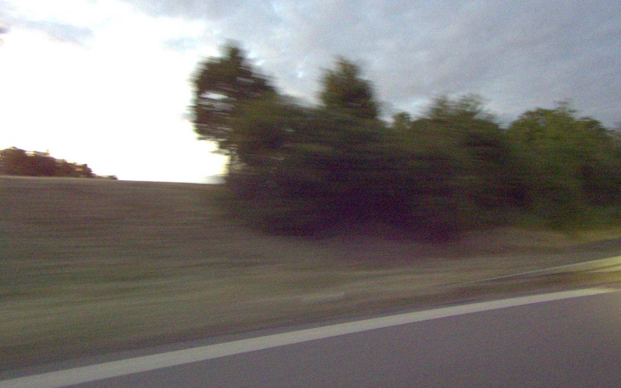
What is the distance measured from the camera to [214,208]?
10.4m

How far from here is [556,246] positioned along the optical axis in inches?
529

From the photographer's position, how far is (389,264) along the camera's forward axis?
30.4 feet

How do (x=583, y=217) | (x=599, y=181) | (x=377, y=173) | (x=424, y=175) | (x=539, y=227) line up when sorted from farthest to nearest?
(x=599, y=181), (x=583, y=217), (x=539, y=227), (x=424, y=175), (x=377, y=173)

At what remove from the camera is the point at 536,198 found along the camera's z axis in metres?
16.2

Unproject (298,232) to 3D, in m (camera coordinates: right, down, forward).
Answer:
(-0.33, 1.01, 10.23)

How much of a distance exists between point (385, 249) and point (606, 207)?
47.4 feet

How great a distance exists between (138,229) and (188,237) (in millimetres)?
1110

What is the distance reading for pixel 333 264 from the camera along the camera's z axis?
896 centimetres

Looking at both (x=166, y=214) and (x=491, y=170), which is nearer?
(x=166, y=214)

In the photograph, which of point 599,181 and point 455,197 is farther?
point 599,181

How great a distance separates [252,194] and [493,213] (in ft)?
31.3

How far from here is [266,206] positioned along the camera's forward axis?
1017 cm

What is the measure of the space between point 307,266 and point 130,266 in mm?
3621

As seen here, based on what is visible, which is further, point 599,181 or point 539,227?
point 599,181

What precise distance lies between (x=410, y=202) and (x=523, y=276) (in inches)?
174

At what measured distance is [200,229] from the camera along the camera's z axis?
925cm

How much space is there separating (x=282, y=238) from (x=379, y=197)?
3.19 metres

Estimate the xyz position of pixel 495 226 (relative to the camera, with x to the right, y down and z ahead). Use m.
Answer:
(6.80, 1.15, 14.40)

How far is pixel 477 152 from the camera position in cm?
1644

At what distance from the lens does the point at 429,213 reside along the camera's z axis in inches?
446

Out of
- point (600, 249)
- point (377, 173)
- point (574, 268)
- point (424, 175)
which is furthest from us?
point (600, 249)

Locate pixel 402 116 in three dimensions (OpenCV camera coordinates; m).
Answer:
(2.93, -2.39, 12.46)
